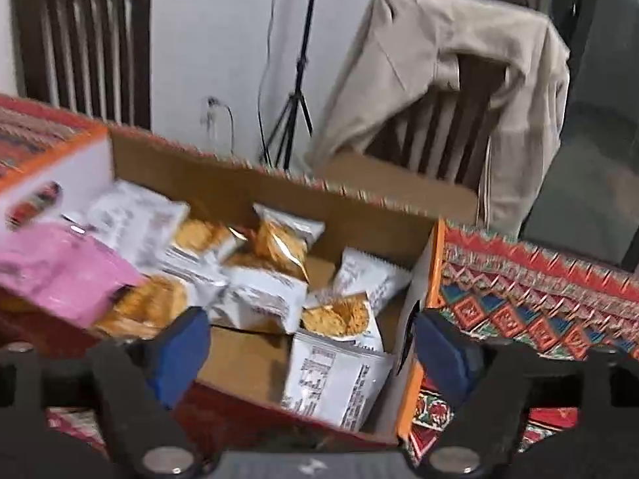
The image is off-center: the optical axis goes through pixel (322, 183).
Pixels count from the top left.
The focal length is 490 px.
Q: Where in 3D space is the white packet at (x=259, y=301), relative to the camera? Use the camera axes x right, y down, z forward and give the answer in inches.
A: -1.5, 2.7, 12.8
